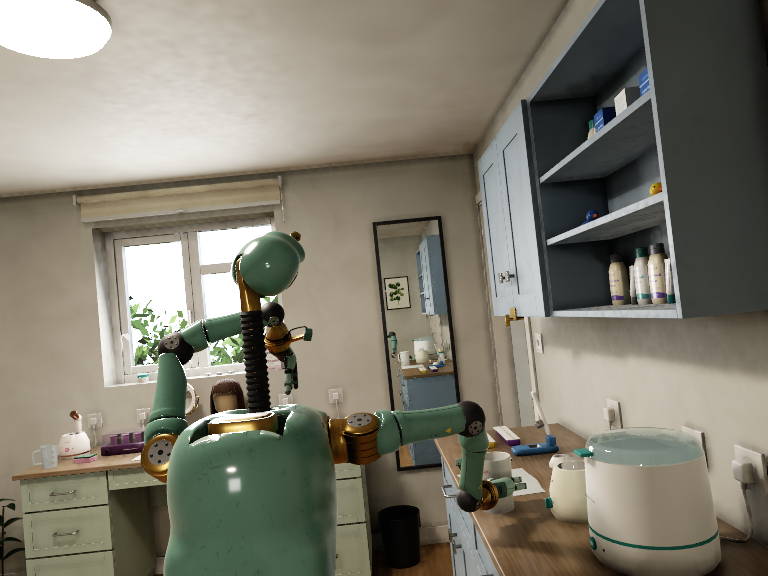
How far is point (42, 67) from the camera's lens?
6.272 ft

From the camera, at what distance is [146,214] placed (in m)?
3.47

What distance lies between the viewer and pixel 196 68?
203.2 cm

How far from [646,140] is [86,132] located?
90.70 inches

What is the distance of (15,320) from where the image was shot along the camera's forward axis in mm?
3454

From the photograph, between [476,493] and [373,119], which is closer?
[476,493]

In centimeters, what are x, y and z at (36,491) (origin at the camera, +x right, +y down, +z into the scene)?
(-173.8, 101.8, 288.5)

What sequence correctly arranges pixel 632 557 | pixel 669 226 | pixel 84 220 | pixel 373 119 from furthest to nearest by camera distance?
pixel 84 220, pixel 373 119, pixel 632 557, pixel 669 226

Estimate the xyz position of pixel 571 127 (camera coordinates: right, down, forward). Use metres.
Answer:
(0.543, -0.465, 1.671)

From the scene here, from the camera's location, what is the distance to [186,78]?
2104 millimetres

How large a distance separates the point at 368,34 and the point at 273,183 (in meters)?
1.69

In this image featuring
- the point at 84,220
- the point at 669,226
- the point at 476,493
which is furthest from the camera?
the point at 84,220

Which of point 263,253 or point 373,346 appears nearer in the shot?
point 263,253

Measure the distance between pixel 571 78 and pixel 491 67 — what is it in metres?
0.83

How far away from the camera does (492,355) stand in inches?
137.90

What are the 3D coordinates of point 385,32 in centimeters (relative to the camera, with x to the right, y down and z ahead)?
(0.5, -84.5, 190.8)

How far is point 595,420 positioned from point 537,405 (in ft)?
0.68

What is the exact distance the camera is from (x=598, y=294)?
1.65m

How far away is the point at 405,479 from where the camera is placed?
11.350 ft

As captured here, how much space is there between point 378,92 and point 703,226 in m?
1.71

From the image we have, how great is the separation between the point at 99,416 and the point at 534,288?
9.281 feet

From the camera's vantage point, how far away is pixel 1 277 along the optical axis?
3.46 m

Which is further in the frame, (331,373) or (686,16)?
(331,373)
